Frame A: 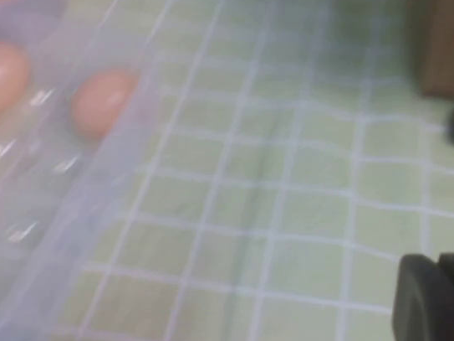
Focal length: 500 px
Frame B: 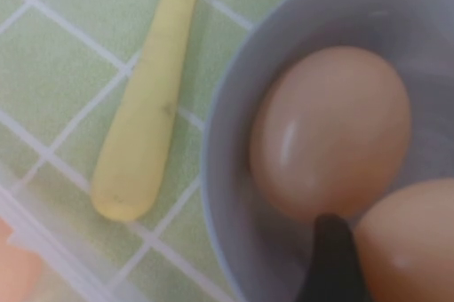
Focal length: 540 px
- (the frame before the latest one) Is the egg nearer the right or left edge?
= left
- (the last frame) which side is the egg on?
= right
